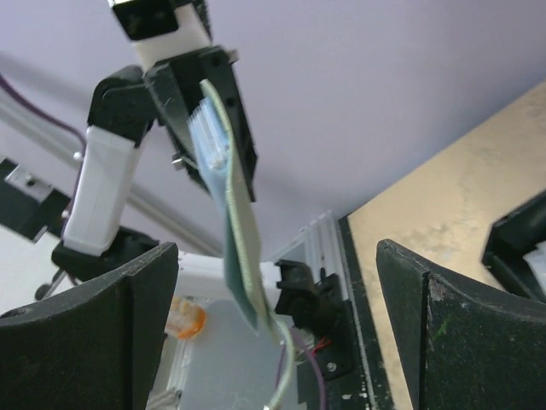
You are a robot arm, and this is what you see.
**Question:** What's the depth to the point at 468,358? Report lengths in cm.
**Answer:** Maybe 7.7 cm.

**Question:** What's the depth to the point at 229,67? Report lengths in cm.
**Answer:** Maybe 26.6 cm.

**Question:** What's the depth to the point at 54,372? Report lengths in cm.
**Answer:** Maybe 6.8 cm.

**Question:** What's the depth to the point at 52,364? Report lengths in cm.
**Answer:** Maybe 6.7 cm.

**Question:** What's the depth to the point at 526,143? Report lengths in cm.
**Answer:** Maybe 53.6 cm.

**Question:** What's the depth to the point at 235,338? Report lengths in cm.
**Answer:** Maybe 79.9 cm.

